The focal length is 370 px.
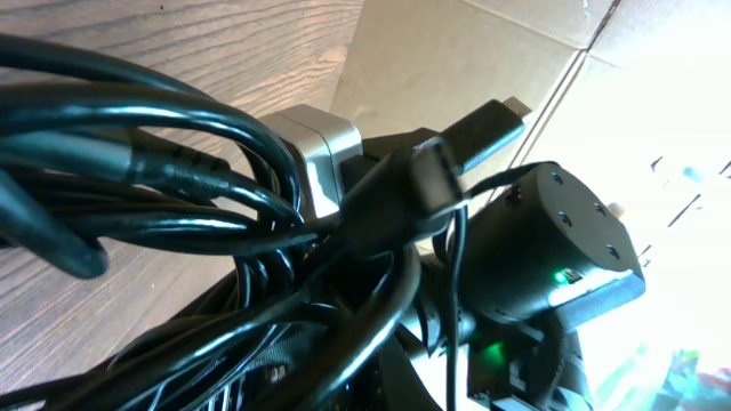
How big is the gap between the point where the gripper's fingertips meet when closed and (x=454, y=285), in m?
0.103

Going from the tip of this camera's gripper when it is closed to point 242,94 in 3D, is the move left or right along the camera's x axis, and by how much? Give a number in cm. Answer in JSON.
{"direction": "left", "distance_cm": 10.5}

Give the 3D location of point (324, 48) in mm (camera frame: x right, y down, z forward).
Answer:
(-62, -236, 552)

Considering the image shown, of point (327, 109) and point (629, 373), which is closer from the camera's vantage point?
point (327, 109)

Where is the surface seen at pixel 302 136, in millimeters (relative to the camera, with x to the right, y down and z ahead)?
(-21, -22, 119)

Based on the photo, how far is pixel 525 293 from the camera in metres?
0.167

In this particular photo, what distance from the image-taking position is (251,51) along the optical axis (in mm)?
302

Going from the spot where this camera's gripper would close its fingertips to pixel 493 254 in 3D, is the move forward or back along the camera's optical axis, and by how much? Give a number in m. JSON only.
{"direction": "forward", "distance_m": 0.075}

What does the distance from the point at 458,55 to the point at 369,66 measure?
7.09 inches

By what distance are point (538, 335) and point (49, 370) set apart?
27.0 cm

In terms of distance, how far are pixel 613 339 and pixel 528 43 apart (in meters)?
0.816

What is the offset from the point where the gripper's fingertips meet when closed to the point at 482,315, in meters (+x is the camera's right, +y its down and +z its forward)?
(0.063, 0.025, 0.104)

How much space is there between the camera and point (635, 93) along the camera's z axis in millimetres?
704

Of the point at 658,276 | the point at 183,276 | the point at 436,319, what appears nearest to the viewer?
the point at 436,319

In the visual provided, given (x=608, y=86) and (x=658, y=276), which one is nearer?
(x=608, y=86)

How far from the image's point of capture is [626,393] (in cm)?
107.7

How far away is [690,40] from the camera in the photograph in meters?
0.654

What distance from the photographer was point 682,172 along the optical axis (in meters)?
0.759

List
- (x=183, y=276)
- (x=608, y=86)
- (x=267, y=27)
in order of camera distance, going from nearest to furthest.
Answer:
(x=267, y=27) < (x=183, y=276) < (x=608, y=86)

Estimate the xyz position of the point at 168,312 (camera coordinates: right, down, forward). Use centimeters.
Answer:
(-18.6, 9.9, 34.5)

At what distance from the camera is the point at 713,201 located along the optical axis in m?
0.779

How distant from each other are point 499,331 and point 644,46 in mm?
723

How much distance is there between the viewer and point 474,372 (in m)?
0.218

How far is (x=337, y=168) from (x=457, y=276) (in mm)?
99

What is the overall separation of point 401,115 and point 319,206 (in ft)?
2.368

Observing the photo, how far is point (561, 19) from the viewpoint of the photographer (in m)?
0.668

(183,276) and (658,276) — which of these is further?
(658,276)
